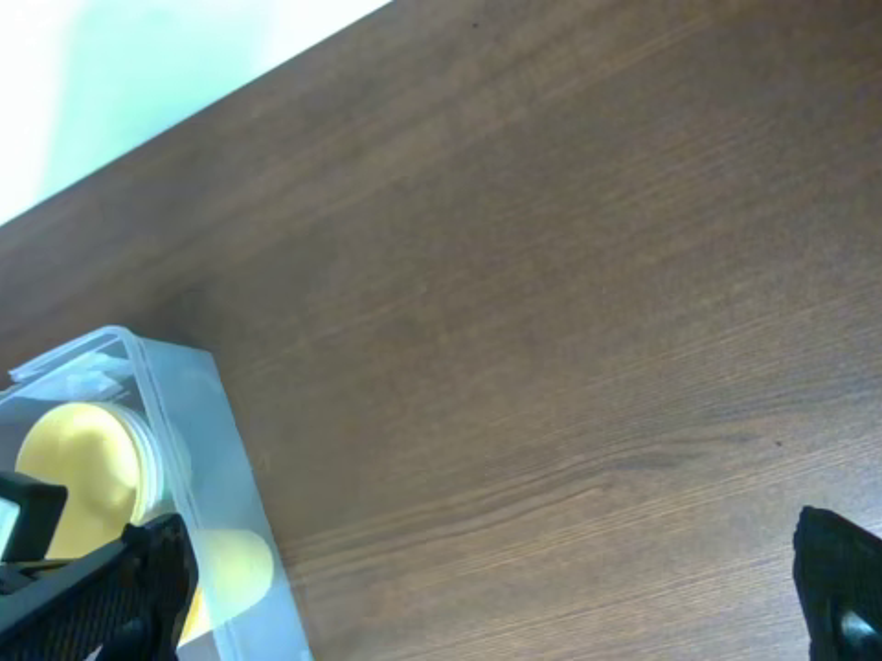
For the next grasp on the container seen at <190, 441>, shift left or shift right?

Left

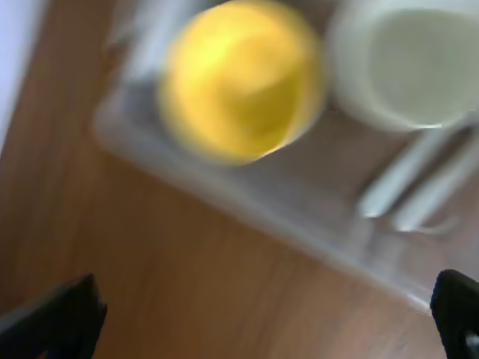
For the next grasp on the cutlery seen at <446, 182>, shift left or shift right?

Right

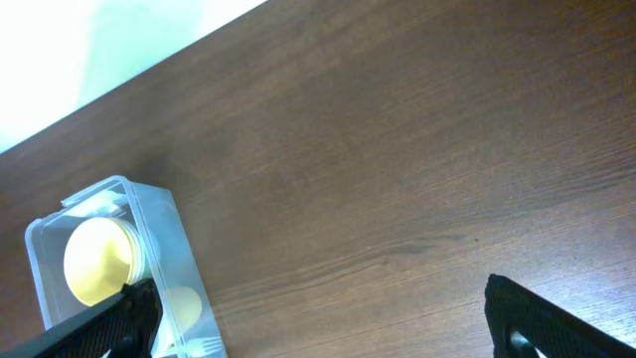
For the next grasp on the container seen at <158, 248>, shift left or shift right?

Left

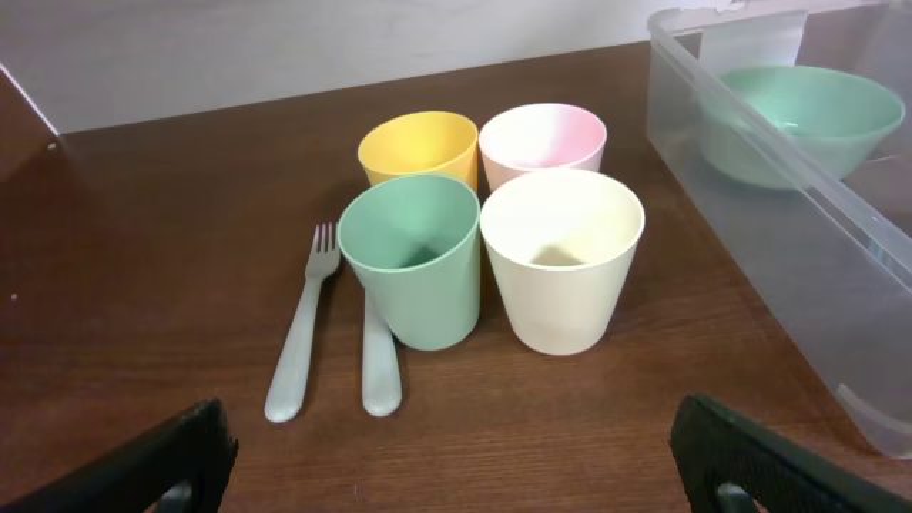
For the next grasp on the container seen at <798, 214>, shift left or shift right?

Right

